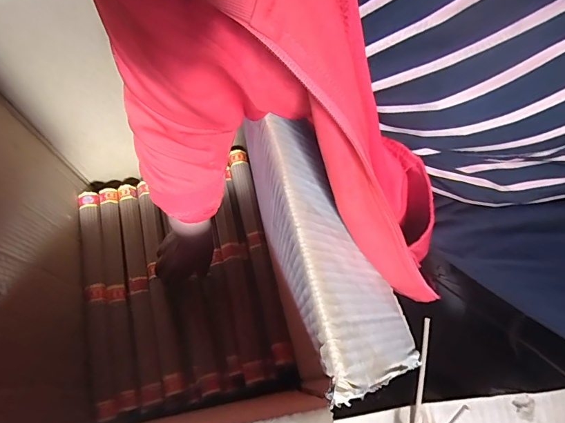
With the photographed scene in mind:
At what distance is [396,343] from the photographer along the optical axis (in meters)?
0.341

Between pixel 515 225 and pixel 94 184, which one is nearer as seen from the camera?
pixel 515 225

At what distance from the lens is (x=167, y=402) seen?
1.927 feet

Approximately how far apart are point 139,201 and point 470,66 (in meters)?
0.605

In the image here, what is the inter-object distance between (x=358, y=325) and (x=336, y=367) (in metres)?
0.051

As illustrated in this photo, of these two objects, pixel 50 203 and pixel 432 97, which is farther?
pixel 50 203

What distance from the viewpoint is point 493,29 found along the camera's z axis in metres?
0.178

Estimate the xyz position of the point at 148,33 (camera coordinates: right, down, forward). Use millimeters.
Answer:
(-77, -102, 222)

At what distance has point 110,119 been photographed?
56.8 cm

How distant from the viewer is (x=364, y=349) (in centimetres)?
28.6

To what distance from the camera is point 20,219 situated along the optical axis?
485 millimetres

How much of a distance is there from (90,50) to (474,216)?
1.518 ft

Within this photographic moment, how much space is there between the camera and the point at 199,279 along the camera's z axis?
61.7 cm

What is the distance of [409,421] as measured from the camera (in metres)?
0.399

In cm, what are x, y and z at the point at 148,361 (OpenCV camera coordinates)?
(-20.0, 22.2, 58.8)

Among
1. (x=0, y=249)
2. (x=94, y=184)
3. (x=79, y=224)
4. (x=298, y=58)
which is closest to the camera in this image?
(x=298, y=58)

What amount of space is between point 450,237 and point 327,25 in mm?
275

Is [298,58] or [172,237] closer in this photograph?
[298,58]

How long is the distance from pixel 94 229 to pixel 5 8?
1.145 feet

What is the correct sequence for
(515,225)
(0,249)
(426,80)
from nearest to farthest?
(426,80), (515,225), (0,249)

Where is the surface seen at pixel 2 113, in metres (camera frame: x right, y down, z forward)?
(-0.367, -0.128, 0.504)

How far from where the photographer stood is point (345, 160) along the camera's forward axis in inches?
9.73

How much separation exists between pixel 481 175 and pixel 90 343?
56.1cm
